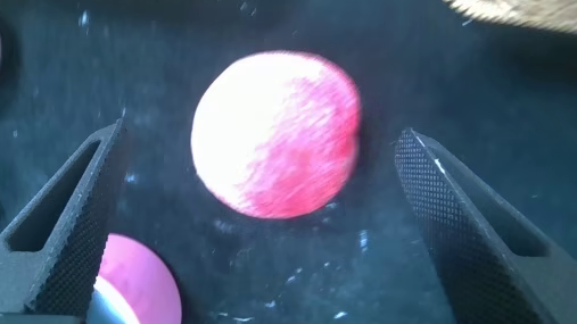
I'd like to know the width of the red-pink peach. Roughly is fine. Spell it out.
Six centimetres.
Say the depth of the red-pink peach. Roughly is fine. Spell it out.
Twelve centimetres.
